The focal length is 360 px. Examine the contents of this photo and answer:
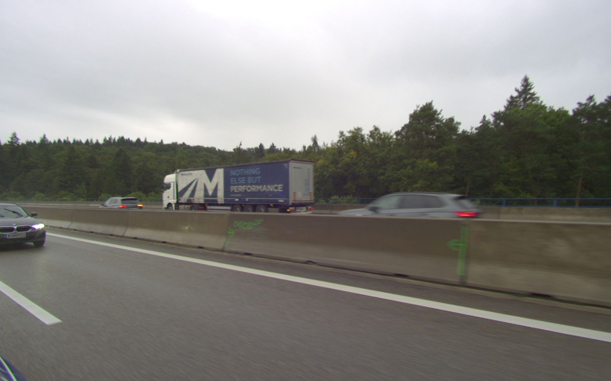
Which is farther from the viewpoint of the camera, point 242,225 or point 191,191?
point 191,191

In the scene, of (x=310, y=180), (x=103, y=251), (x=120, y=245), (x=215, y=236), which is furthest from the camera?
(x=310, y=180)

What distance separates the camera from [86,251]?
34.8ft

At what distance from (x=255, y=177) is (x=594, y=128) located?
34004 mm

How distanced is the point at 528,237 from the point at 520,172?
3775 cm

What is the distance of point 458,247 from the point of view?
5.75 metres

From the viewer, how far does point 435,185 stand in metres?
35.3

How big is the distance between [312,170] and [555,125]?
36.7 metres

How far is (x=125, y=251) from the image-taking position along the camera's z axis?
10.6 meters

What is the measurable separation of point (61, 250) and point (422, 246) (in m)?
10.8

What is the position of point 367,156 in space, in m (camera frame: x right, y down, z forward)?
(7.32, -3.90, 42.59)

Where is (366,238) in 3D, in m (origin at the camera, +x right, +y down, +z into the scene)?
(1.16, 0.89, 6.78)

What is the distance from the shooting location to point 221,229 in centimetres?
956

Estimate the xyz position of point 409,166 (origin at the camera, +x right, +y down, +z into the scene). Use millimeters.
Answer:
(12073, -2698, 41853)

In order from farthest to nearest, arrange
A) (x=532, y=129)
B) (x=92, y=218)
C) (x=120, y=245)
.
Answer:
(x=532, y=129)
(x=92, y=218)
(x=120, y=245)

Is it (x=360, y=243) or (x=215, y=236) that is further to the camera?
(x=215, y=236)

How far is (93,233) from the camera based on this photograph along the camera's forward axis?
1475cm

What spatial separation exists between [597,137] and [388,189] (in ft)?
66.5

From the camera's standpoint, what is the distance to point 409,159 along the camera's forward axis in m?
38.0

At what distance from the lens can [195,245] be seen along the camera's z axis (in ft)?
33.3

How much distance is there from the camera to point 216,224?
9.79 metres

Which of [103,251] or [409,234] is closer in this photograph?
[409,234]

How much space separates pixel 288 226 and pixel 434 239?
3.27m
